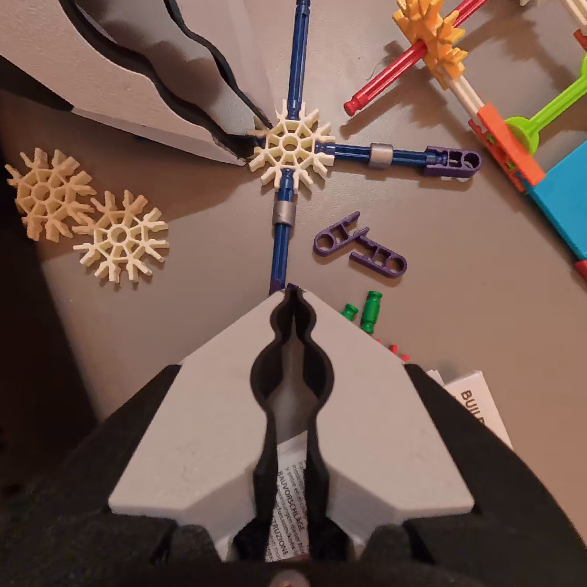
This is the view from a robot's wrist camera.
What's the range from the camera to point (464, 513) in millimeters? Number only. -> 60
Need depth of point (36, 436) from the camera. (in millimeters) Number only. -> 136
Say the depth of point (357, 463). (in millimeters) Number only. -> 68
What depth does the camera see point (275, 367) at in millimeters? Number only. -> 104
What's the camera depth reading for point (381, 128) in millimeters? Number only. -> 176
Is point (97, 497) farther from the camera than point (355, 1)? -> nope
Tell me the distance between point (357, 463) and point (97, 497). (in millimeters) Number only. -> 45
